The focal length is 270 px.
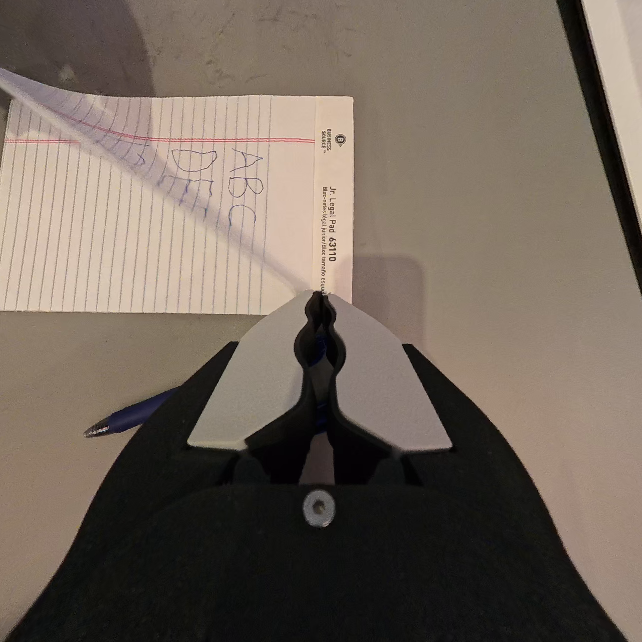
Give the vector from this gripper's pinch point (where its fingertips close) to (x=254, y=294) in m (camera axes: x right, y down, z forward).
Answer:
(-0.037, -0.004, 0.007)

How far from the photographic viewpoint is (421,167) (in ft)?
0.511

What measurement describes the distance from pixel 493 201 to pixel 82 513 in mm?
281

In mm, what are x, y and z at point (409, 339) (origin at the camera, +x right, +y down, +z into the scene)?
(48, 10, 147)

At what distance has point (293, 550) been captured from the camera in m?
0.043

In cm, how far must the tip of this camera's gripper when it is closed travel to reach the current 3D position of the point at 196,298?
6.9

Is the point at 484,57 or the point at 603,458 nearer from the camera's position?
the point at 603,458

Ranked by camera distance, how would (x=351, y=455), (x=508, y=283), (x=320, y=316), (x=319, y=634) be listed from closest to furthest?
(x=319, y=634) → (x=351, y=455) → (x=320, y=316) → (x=508, y=283)

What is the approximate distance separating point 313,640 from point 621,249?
0.715 feet

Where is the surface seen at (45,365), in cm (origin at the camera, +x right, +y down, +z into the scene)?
(-15.3, 2.5, 15.0)

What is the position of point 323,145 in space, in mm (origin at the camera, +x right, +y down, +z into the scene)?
(1, -102, 157)

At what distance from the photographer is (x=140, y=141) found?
0.524 ft

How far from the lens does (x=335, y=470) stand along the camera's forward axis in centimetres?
14.1

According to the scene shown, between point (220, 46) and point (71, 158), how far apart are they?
112 mm

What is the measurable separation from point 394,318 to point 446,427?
8.6cm

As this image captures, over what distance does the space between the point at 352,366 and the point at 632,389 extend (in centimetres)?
16.6

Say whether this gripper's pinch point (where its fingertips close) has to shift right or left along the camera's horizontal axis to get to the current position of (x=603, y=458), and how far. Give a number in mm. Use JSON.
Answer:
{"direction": "right", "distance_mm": 147}

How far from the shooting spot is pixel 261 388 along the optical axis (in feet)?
0.252

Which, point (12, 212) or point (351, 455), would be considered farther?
point (12, 212)

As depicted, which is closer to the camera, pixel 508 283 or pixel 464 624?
pixel 464 624

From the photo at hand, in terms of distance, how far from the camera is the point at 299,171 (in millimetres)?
156

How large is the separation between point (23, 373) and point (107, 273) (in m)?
0.071

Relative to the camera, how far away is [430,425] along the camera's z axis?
0.068m

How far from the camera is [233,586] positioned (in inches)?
1.57

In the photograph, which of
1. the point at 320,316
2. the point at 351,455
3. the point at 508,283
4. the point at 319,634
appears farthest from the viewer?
the point at 508,283

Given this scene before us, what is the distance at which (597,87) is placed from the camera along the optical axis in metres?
0.158

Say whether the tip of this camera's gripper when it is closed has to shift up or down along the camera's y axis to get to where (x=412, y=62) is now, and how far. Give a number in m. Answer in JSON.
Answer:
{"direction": "up", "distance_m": 0.145}
